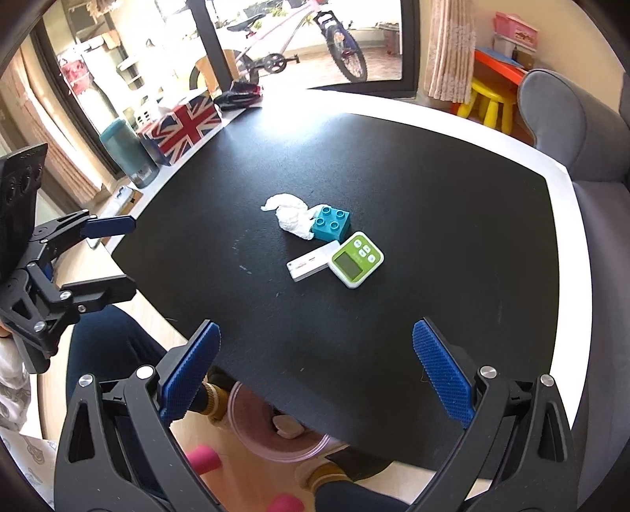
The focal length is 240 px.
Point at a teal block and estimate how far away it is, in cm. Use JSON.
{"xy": [331, 225], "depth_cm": 24.3}
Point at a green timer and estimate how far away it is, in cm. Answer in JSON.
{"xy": [357, 258], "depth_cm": 23.0}
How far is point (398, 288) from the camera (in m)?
0.221
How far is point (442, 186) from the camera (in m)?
0.274
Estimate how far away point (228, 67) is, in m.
0.972
